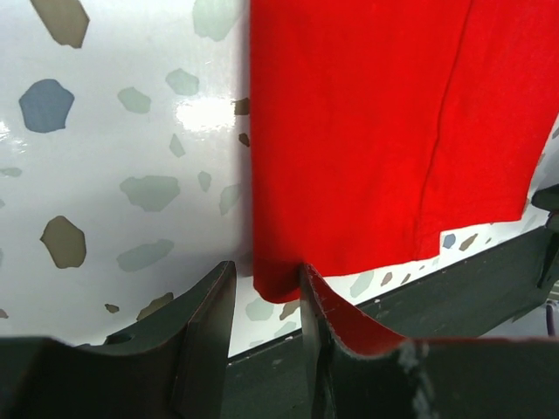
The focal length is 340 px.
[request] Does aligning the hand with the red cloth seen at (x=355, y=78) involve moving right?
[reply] Yes.
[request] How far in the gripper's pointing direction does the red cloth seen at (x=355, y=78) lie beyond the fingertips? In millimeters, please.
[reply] About 53 millimeters along the axis.
